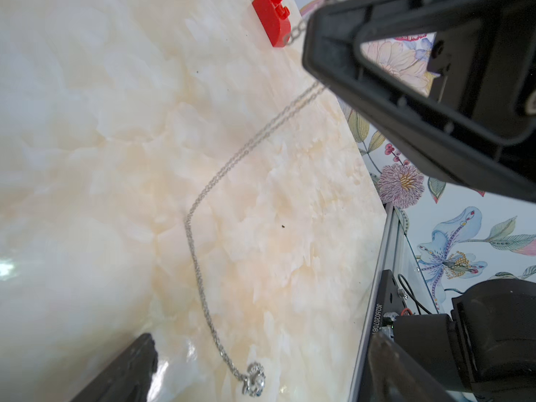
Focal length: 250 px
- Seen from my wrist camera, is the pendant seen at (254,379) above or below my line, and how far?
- Down 0.049 metres
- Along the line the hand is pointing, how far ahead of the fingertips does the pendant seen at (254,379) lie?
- 0.017 metres
